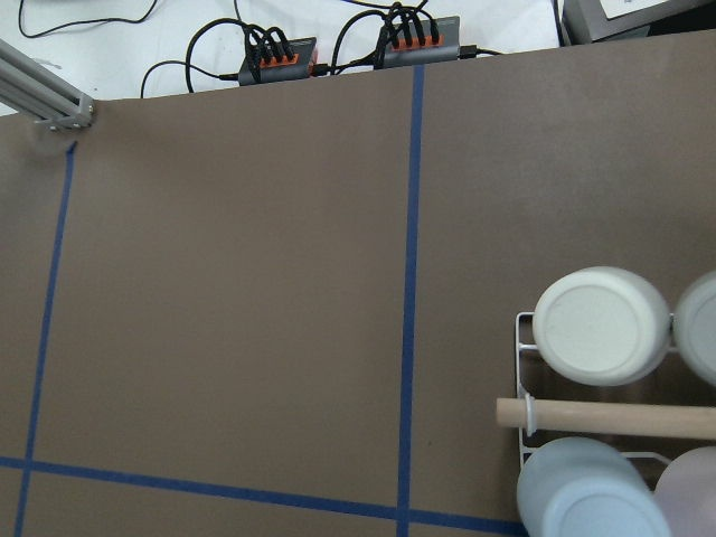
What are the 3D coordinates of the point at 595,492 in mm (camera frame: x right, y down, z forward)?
(112, 107, 245)

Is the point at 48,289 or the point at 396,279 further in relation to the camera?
the point at 48,289

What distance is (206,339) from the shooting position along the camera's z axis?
0.498m

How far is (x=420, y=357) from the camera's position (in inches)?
17.22

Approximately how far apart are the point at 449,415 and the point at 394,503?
0.084 meters

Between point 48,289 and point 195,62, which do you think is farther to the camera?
point 195,62

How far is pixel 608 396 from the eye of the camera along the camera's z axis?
1.284 feet

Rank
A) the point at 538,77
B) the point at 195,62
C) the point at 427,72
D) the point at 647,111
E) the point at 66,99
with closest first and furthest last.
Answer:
the point at 647,111 < the point at 538,77 < the point at 427,72 < the point at 66,99 < the point at 195,62

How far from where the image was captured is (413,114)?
483 mm

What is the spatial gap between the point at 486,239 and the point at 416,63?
0.813 feet

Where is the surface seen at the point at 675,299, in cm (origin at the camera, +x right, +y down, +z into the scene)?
(24.0, 2.5, 39.2)

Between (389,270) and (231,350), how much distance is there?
0.555ft

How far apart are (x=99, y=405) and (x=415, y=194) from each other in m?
0.377

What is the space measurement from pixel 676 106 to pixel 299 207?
333 millimetres

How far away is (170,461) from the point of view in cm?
48.4

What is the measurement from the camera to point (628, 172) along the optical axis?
0.419 m

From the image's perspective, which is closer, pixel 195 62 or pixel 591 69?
pixel 591 69

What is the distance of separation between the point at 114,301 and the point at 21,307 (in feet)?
0.410

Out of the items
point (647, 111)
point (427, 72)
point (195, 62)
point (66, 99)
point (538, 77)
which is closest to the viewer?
point (647, 111)

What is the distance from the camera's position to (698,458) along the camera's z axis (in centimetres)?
29.6

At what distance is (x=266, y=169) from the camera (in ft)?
1.695

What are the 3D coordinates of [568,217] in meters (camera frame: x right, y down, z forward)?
(0.172, -0.041, 0.426)

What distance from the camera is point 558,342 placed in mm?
264
